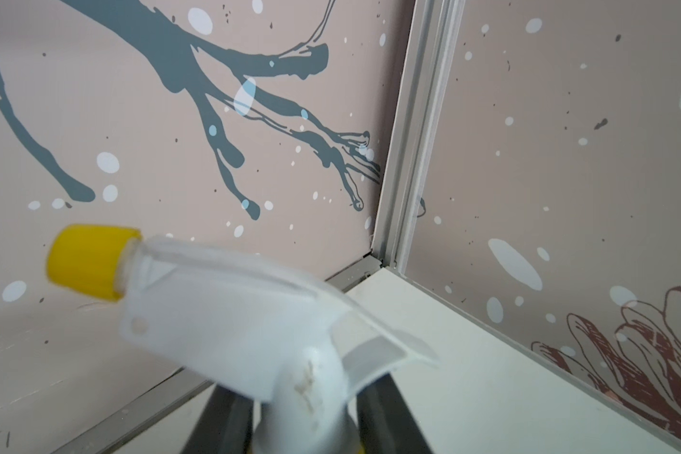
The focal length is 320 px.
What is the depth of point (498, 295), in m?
0.387
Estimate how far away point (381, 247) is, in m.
0.458
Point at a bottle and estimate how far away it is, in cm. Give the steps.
Position in the image: (228, 312)
Edges: (59, 234), (346, 409)
Span in pixels = sqrt((346 - 59)^2 + (409 - 234)^2) = 336 px
Physical span ≈ 6.9 cm
Depth = focal length * physical span / span in pixels = 320 * 6.9 / 336 = 6.6 cm
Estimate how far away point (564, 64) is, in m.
0.304
